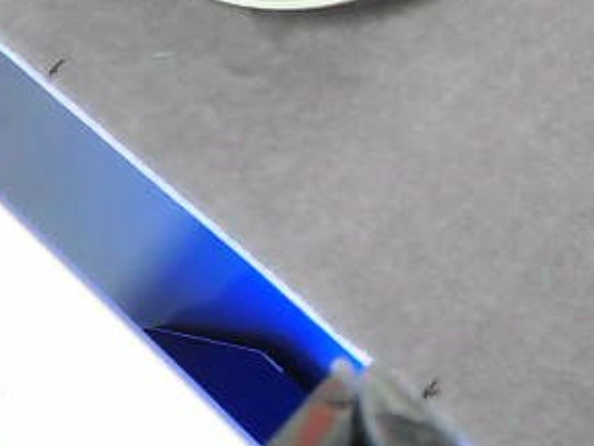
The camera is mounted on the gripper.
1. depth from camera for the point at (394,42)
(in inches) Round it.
About 15 inches
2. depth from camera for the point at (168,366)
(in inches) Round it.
About 15 inches
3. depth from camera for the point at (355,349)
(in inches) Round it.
About 14 inches
